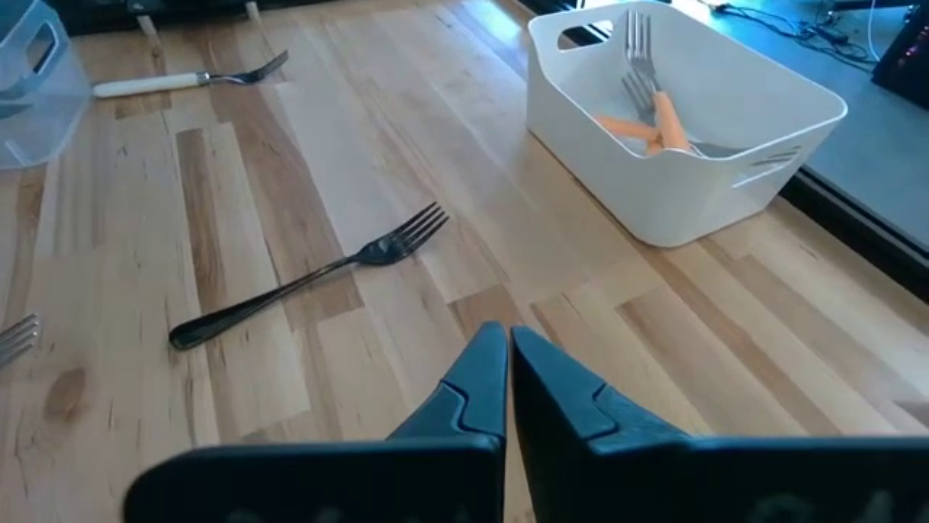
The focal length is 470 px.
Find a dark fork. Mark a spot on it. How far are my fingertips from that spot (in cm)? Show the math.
Where the fingertips would meet: pixel (519, 342), depth ≈ 10.9 cm
Dark fork: pixel (398, 244), depth ≈ 31.0 cm
Ahead = object depth - fingertip depth = 31.0 - 10.9 = 20.1 cm
Right of the fingertips ≈ -6.0 cm
Down from the fingertips ≈ -3.0 cm
Straight-line distance = sqrt(ahead^2 + right^2 + down^2) = sqrt(20.1^2 + (-6.0)^2 + (-3.0)^2) = 21.2 cm
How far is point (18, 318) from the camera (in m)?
0.26
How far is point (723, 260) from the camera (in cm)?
31.4
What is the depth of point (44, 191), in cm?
33.1
